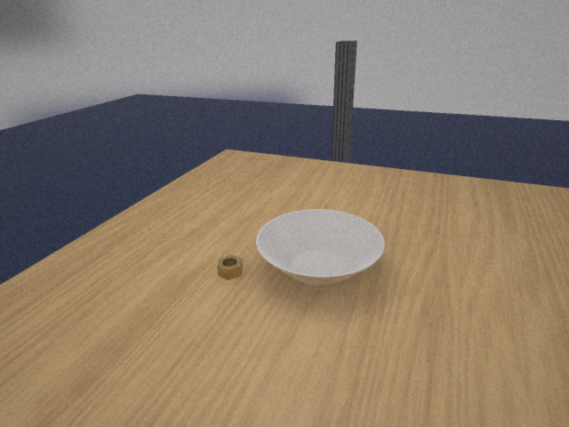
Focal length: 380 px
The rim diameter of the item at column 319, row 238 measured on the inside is 199mm.
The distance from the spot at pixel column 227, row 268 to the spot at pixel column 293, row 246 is 128mm.
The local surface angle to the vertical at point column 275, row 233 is 42 deg.
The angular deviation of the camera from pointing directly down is 62 deg.
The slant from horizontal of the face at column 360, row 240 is 47 deg.
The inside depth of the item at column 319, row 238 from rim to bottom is 55mm.
